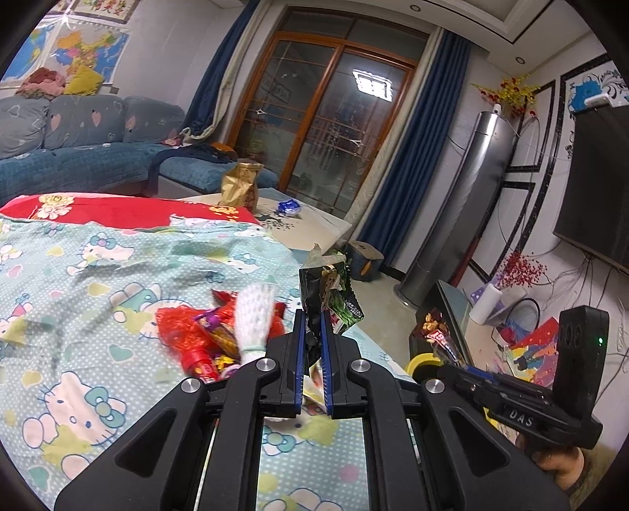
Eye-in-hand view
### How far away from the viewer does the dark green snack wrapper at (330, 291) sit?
0.4 feet

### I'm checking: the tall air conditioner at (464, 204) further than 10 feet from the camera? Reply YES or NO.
NO

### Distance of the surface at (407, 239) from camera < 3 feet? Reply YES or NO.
NO

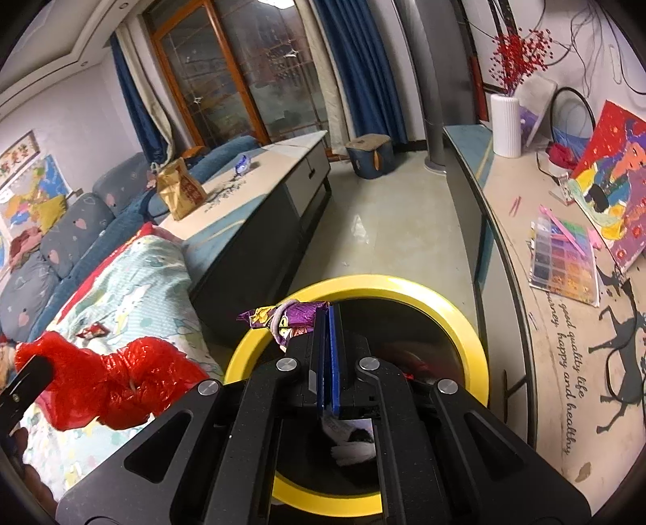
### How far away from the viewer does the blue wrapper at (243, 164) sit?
3.8 feet

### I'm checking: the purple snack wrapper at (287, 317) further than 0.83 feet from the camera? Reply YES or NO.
NO

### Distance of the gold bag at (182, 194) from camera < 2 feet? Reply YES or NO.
NO

